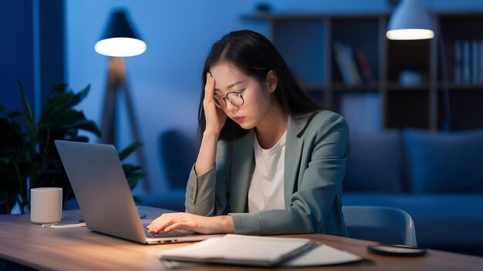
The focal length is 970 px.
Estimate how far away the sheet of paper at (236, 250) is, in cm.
198.3
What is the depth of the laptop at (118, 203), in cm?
225.2
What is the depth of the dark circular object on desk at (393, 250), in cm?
204.2
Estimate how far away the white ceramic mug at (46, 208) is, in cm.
255.6
